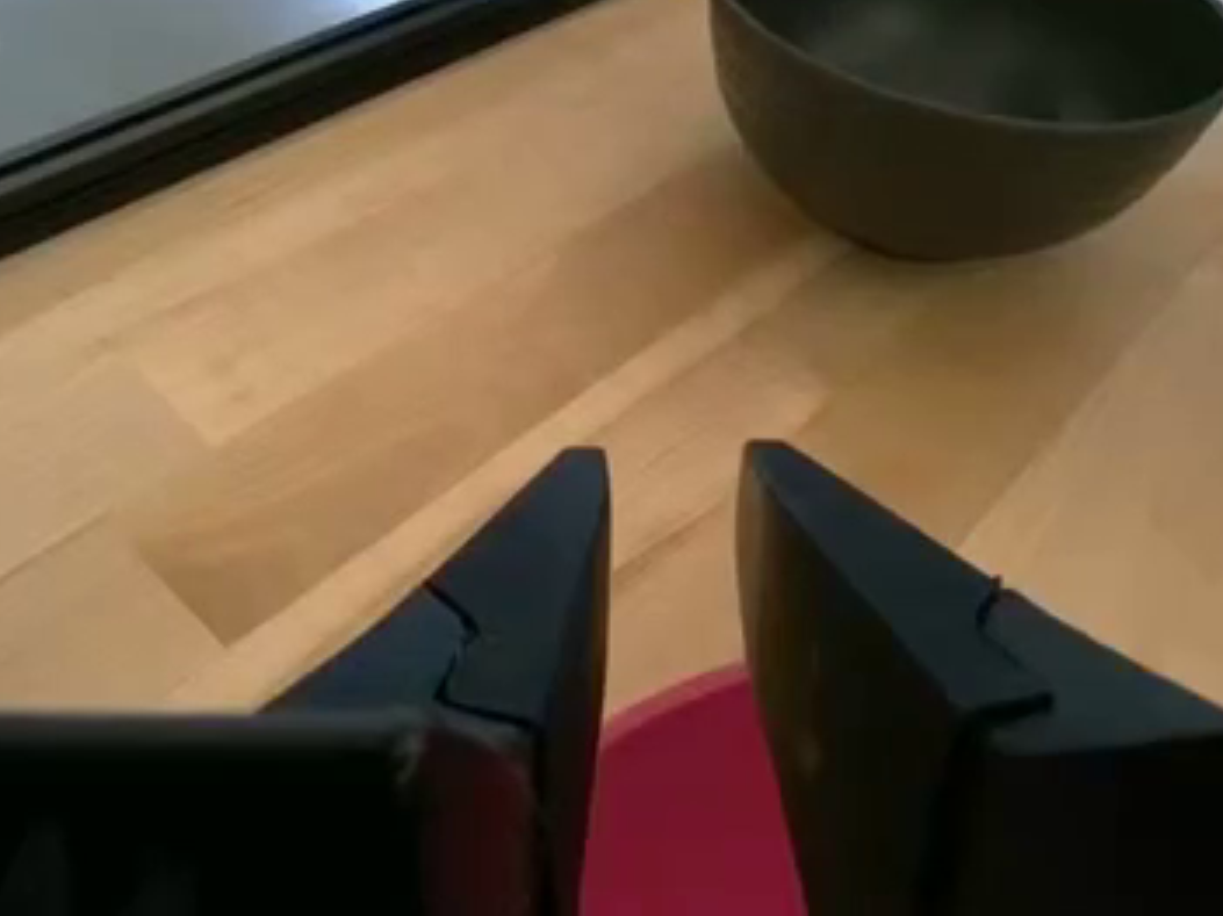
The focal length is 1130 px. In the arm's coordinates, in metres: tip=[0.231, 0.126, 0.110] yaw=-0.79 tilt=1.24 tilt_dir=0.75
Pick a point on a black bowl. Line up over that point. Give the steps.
Black bowl: at (980, 64)
Where the gripper would land: below the picture
Gap right in the picture ≈ 0.141 m
Gap up in the picture ≈ 0.283 m
Picture right, in the arm's axes = (cos(yaw), sin(yaw)) = (cos(-0.79), sin(-0.79)) = (0.704, -0.710)
Picture up, in the arm's axes = (-sin(yaw), cos(yaw)) = (0.710, 0.704)
Move = gap right × picture right + gap up × picture up = 0.141 × (0.704, -0.710) + 0.283 × (0.710, 0.704) = (0.300, 0.099) m
New position = tip + move = (0.231, 0.126) + (0.300, 0.099) = (0.531, 0.225) m
Length of the move = √(0.300² + 0.099²) = 0.316 m
Lined up before the move (within 0.02 m)? 0.316 ≥ 0.02, so no
